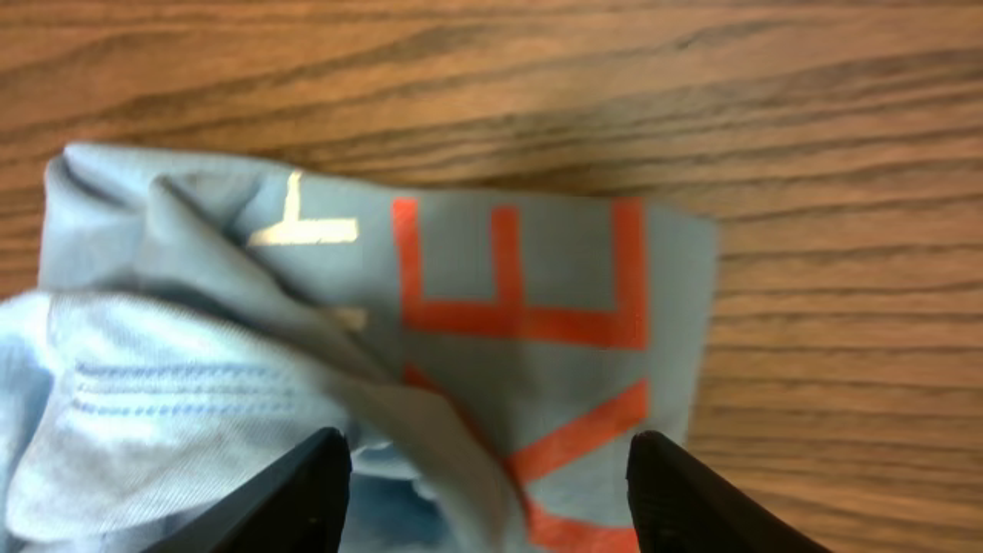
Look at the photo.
Prompt: State the lateral offset of the grey garment seen at x=226, y=337 with respect to the gripper tips.
Response: Left 6 centimeters

Prompt: What is the up/down distance the TCP must travel in the tool frame to align with the grey garment seen at x=226, y=337?
Response: Up 1 centimeter

